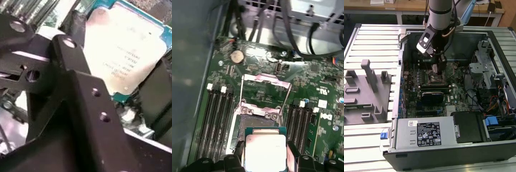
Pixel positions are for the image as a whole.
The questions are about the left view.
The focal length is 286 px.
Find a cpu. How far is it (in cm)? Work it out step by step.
Pixel: (126, 52)
Edges: (85, 26), (153, 68)
Apparent size = √((153 − 85)² + (68 − 26)²) = 80 px
Real size ≈ 4.3 cm
Depth = focal length × real size ÷ apparent size = 286 × 4.3 ÷ 80 = 15.4 cm
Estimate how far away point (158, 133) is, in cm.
12.6
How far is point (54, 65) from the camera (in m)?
0.11
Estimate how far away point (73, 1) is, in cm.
20.1
